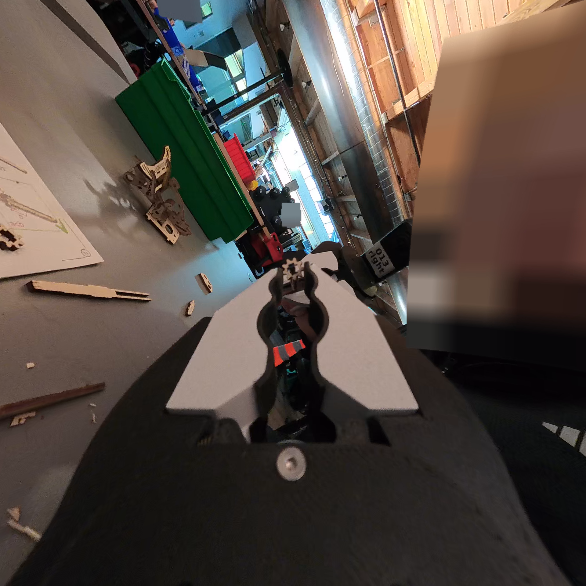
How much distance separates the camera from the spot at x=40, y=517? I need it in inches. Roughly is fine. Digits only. 4
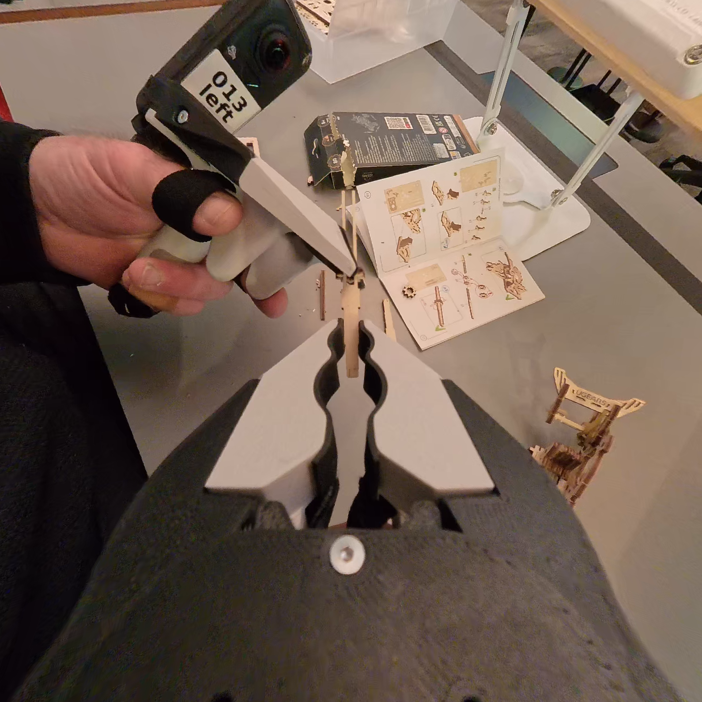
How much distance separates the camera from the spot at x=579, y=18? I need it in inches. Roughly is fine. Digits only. 9
